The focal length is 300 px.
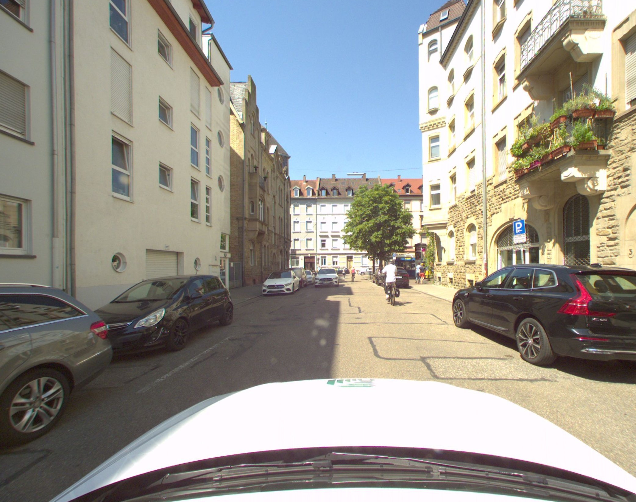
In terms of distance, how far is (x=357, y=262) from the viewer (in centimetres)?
6013

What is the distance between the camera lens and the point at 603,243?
7.48 meters

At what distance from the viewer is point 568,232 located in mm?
9241

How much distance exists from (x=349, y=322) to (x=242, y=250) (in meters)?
17.6

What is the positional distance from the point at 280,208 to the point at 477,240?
2553 centimetres

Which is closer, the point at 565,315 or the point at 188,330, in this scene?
the point at 565,315

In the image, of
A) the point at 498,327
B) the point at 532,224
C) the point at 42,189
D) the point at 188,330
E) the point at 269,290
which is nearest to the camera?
the point at 498,327

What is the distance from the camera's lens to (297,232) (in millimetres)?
61594

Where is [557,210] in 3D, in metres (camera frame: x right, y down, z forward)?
(8.17, -1.38, 9.36)

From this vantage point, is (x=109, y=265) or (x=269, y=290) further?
(x=269, y=290)

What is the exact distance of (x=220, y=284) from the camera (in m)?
8.50

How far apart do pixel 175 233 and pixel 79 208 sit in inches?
193

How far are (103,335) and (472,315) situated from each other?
6662mm

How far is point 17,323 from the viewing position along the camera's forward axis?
3.12 meters

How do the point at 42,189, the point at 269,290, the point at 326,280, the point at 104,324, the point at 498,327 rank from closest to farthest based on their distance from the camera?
the point at 104,324 → the point at 498,327 → the point at 42,189 → the point at 269,290 → the point at 326,280

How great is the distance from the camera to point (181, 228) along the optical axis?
14.9 metres

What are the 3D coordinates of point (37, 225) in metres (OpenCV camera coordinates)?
(-7.02, -0.62, 8.30)

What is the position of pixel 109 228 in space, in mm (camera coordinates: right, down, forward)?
(-6818, -700, 10590)

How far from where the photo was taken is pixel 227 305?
28.0 feet

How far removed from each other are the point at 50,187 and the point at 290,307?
25.0 feet

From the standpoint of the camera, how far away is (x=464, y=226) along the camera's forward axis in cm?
1703

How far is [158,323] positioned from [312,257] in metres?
55.6

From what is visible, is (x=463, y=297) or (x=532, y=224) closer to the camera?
(x=463, y=297)
